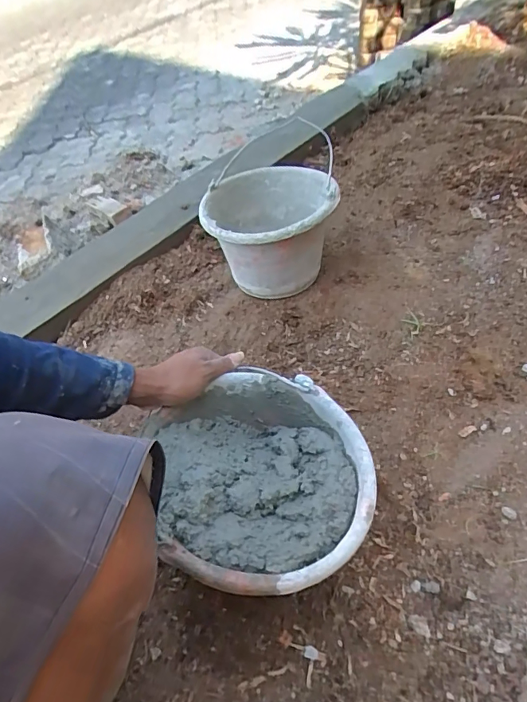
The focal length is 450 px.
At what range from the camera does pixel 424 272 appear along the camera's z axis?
852 millimetres

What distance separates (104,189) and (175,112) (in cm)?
85.1

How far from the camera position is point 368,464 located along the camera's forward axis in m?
0.445

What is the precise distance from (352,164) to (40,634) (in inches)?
48.14

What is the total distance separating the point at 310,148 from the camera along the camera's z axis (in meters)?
1.223

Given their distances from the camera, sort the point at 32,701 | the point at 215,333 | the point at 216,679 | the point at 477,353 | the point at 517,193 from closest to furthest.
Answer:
the point at 32,701 < the point at 216,679 < the point at 477,353 < the point at 215,333 < the point at 517,193

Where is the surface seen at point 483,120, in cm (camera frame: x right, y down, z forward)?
(56.8, -59.4, 116.6)

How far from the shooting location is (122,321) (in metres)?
0.868

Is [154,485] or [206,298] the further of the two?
[206,298]

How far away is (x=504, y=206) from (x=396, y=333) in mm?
449

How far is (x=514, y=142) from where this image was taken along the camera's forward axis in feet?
3.700

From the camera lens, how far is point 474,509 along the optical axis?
22.35 inches

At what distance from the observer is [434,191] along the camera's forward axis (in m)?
1.037

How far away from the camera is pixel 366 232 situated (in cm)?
95.6

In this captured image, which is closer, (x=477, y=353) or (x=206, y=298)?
(x=477, y=353)

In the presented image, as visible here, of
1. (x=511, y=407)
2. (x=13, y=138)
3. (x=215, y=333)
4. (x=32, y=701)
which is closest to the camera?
(x=32, y=701)

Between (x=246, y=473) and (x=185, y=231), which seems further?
(x=185, y=231)

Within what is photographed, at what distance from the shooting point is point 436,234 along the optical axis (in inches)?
37.00

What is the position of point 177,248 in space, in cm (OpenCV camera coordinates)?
(-19.0, -22.7, 100.5)

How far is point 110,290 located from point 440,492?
2.267ft

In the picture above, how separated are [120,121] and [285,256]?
7.024 feet

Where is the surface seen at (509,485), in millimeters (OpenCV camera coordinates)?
(314, 172, 578)

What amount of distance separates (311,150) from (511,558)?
106.4 centimetres
